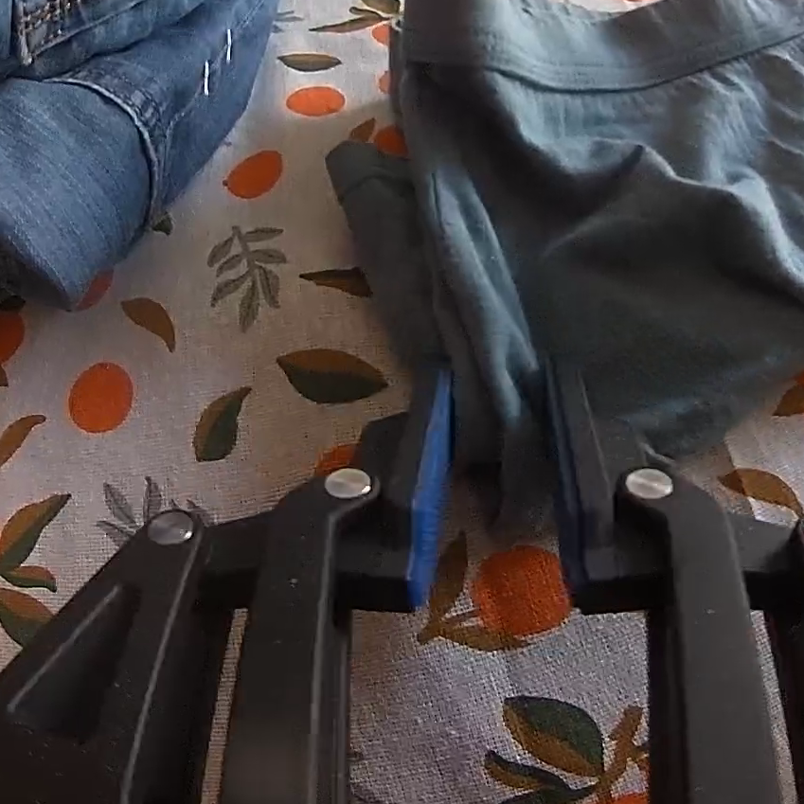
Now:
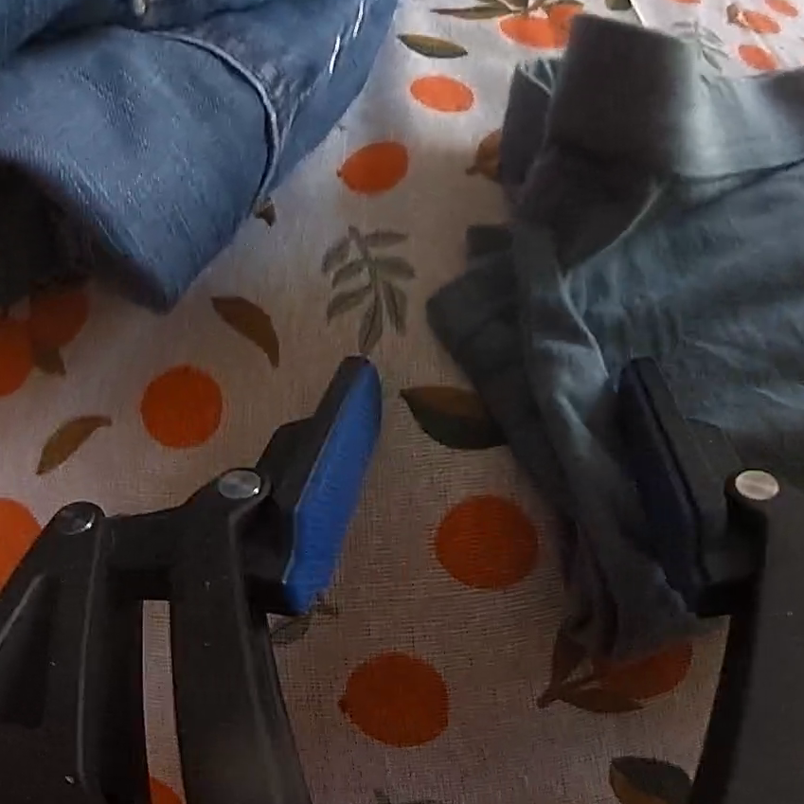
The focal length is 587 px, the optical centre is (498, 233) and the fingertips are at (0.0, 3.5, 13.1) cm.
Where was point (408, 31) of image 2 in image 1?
[288, 51]
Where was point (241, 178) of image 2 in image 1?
[121, 189]
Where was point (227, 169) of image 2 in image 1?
[108, 182]
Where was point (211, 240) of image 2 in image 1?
[100, 242]
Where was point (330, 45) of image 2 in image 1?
[198, 70]
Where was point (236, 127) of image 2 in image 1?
[113, 147]
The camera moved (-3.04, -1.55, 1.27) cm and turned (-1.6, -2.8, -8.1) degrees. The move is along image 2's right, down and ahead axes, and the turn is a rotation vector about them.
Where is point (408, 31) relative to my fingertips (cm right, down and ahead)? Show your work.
In image 1: (288, 51)
Lens distortion: too large to triangulate
Depth ≈ 21.4 cm
Right of the camera ≈ -3.5 cm
Down from the camera ≈ -7.7 cm
Offset = (right, down, depth) − fingertips = (-3.5, -7.7, 21.4) − (0.0, 3.5, 13.1) = (-3.5, -11.2, 8.3) cm
Would closing now pinch that exact spot? no
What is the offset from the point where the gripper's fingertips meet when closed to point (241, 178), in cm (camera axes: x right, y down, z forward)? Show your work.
In image 1: (121, 189)
Lens distortion: too large to triangulate
Depth ≈ 11.9 cm
Right of the camera ≈ -5.6 cm
Down from the camera ≈ -1.2 cm
Offset = (right, down, depth) − fingertips = (-5.6, -1.2, 11.9) − (0.0, 3.5, 13.1) = (-5.6, -4.7, -1.2) cm
Would closing now pinch that exact spot? no
